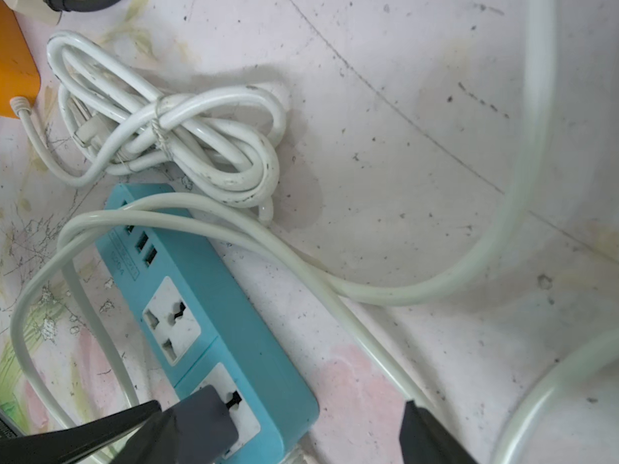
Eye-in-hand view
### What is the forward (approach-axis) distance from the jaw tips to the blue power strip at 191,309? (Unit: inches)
2.8

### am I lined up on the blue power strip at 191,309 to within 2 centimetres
no

